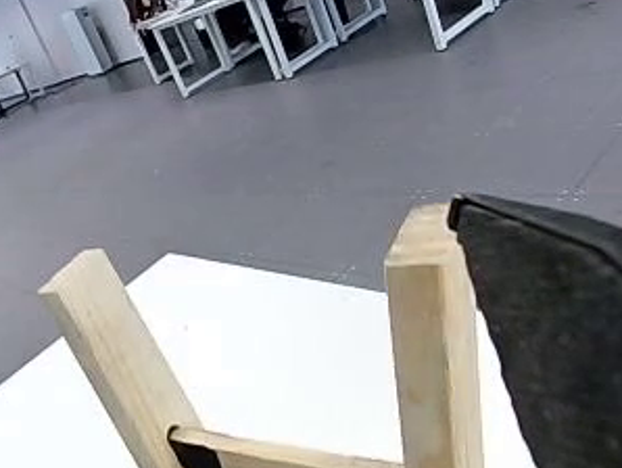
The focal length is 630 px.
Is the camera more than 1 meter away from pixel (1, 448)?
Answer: No
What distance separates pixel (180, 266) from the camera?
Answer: 79.4 centimeters
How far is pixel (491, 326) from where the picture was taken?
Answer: 9.4 centimeters
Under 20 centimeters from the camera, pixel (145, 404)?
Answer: No
